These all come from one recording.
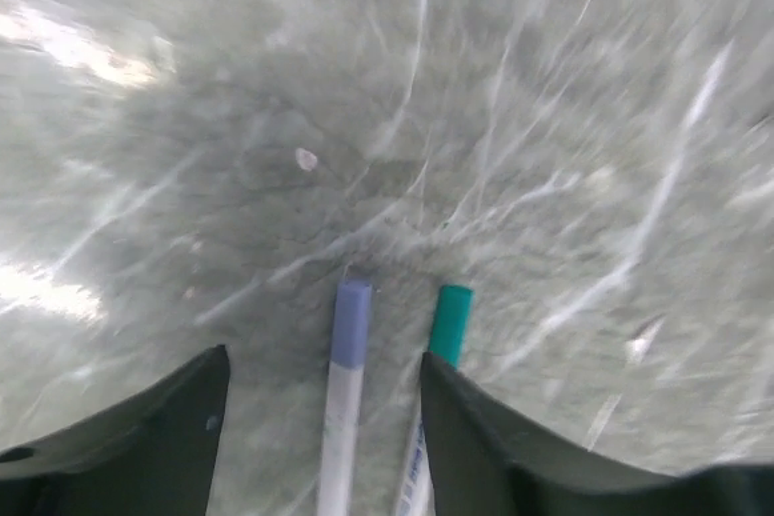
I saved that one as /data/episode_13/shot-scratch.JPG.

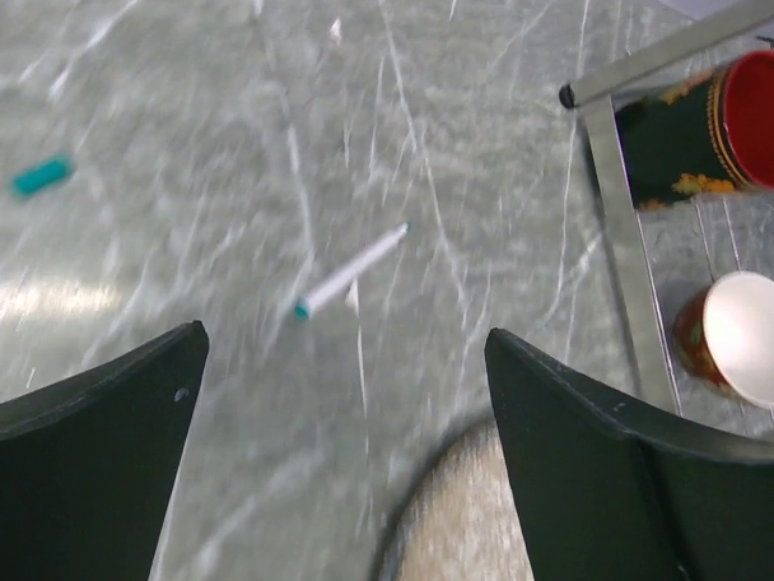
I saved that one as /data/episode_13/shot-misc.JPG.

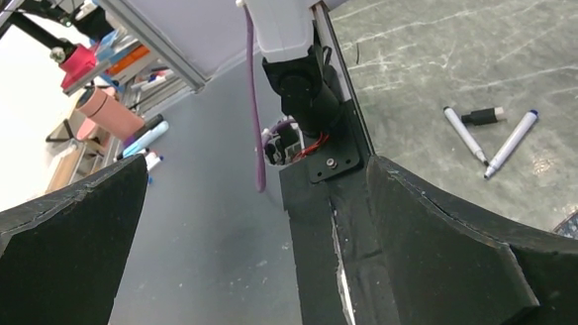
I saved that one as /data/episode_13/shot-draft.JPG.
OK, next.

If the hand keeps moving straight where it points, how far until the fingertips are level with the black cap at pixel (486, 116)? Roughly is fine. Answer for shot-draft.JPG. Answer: ~18 centimetres
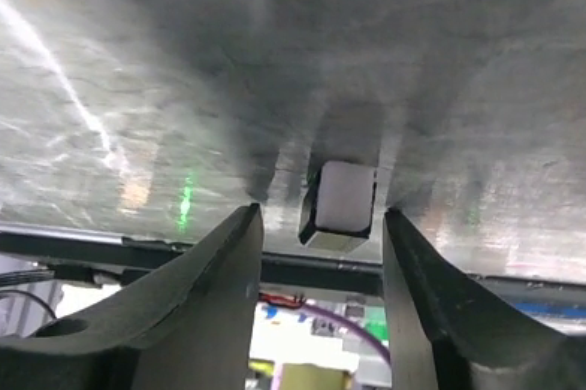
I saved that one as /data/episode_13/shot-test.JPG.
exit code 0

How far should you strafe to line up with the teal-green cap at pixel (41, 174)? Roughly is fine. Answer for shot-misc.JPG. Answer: left 18 centimetres
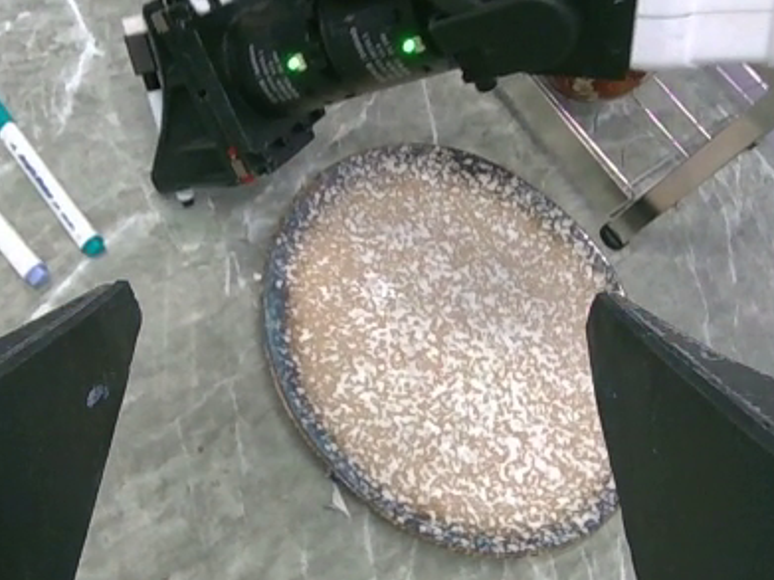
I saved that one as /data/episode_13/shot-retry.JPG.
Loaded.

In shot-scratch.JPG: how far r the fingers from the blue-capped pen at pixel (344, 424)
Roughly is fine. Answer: ~6 centimetres
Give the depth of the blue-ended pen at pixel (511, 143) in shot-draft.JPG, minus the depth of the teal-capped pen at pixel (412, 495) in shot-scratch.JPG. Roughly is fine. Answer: 15 centimetres
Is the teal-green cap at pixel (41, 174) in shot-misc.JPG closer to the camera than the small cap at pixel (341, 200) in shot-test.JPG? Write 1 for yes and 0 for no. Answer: 0
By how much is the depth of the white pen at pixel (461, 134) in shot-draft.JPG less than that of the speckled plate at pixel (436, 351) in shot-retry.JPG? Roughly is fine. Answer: 6 centimetres
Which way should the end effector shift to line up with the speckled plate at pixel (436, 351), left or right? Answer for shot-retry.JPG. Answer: right
